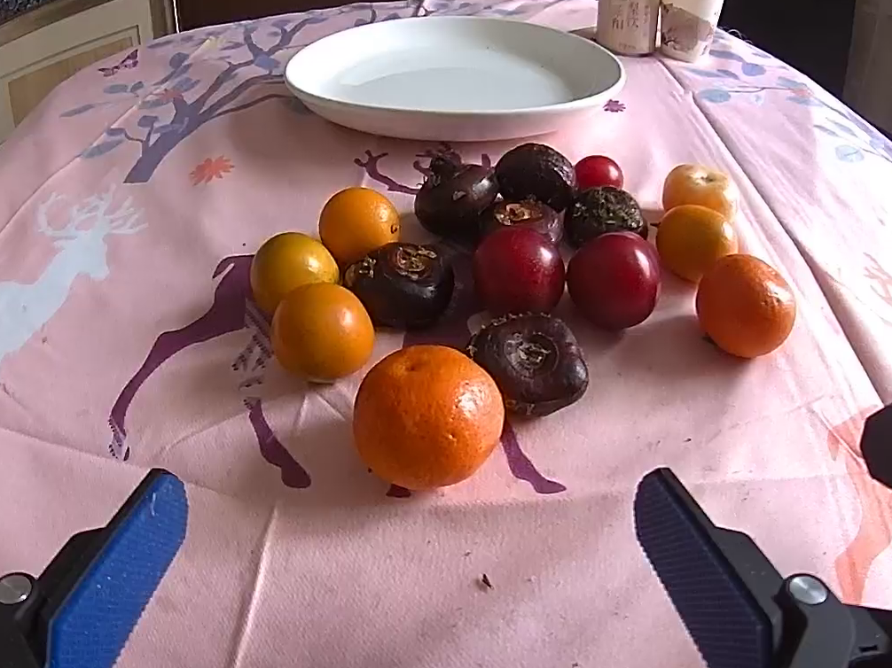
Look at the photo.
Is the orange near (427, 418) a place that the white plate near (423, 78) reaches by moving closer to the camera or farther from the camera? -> closer
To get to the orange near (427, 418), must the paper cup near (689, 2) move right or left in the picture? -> left
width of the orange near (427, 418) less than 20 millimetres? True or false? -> false
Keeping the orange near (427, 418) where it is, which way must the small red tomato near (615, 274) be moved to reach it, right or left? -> left
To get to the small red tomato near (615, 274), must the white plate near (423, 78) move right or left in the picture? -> right
